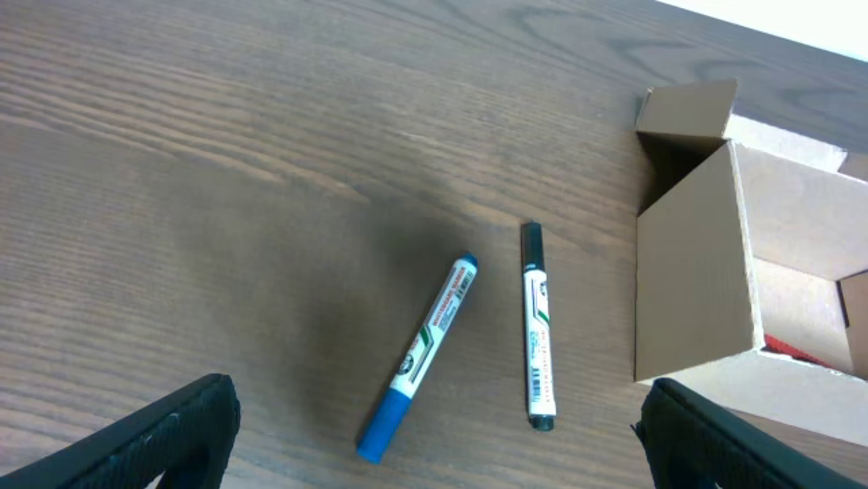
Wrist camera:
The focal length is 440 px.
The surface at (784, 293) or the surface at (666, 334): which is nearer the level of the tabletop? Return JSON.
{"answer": "surface at (784, 293)"}
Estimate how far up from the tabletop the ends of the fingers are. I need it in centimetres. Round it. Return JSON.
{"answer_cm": 18}
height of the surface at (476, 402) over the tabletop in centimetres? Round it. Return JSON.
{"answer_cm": 0}
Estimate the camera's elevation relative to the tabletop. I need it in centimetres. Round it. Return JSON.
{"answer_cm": 28}
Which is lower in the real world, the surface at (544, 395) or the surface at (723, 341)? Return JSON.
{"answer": "surface at (544, 395)"}
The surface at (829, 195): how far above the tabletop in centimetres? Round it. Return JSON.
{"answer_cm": 8}
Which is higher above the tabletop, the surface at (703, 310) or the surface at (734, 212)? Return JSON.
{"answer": "surface at (734, 212)"}
